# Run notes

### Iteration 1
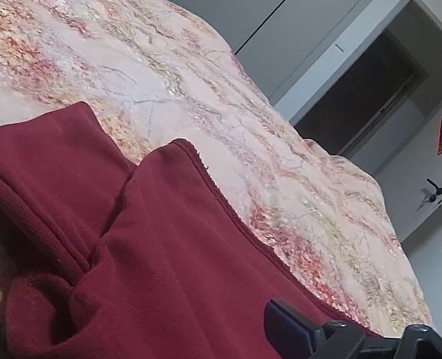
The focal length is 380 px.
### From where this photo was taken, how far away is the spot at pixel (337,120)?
It's 14.4 feet away.

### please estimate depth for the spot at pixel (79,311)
Around 0.3 feet.

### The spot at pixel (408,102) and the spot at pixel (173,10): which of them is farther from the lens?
The spot at pixel (408,102) sits farther back.

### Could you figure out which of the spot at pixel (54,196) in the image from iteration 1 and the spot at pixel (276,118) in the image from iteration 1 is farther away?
The spot at pixel (276,118) in the image from iteration 1 sits farther back.

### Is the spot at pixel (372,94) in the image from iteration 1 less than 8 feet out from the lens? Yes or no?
No.


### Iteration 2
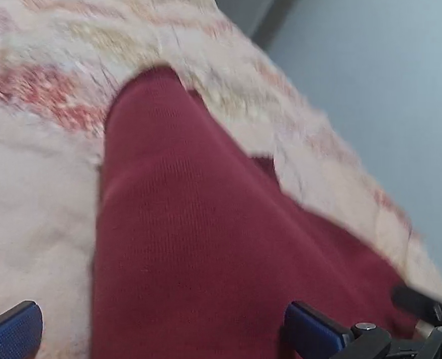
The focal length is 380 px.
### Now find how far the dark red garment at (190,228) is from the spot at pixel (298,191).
0.9 feet

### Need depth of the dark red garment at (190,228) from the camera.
Depth: 0.5 feet.

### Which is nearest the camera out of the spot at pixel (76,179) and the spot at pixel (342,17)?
That would be the spot at pixel (76,179).

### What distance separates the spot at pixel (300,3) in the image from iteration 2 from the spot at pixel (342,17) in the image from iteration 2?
It's about 1.4 feet.

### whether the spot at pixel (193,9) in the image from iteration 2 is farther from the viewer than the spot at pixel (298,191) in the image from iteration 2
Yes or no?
Yes.

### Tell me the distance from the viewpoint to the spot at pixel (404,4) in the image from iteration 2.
Estimated at 5.5 feet.

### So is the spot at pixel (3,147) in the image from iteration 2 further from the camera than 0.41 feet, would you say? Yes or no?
Yes.

